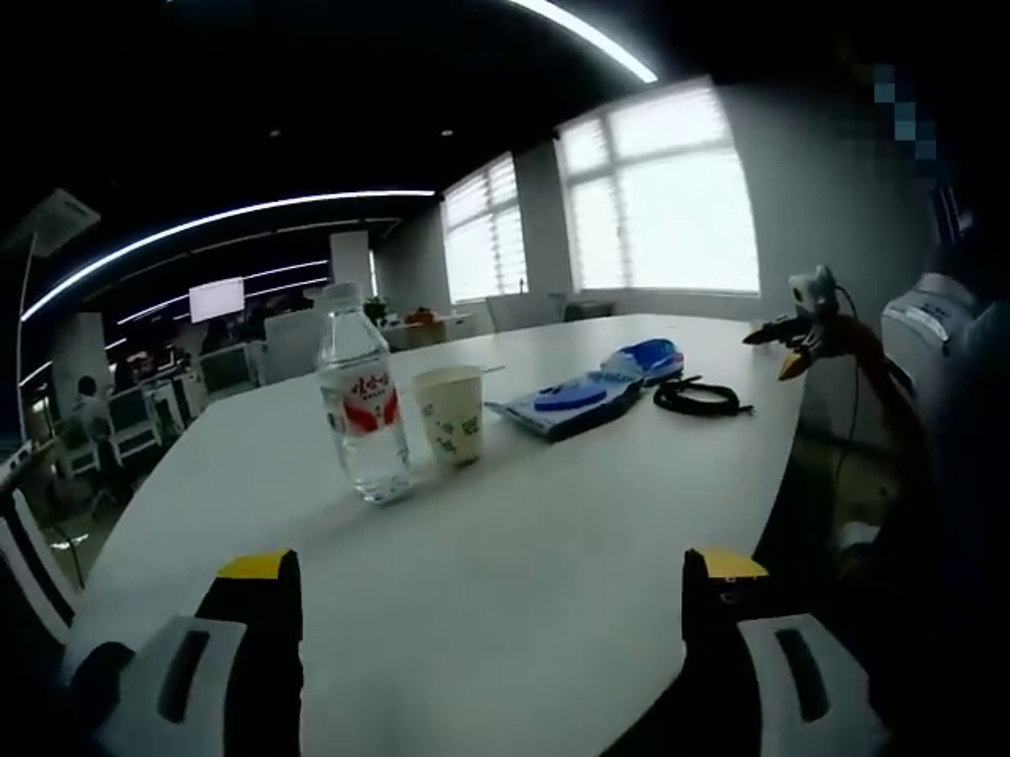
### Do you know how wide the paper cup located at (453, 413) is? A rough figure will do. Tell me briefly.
5 cm or so.

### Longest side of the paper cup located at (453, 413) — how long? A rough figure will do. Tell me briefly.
That's around 10 cm.

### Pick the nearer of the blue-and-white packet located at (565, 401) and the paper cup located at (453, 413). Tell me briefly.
The paper cup, by the look of it.

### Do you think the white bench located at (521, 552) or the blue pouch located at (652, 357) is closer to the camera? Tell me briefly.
The white bench is closest.

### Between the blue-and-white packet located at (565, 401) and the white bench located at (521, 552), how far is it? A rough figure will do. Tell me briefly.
They're about 24 cm apart.

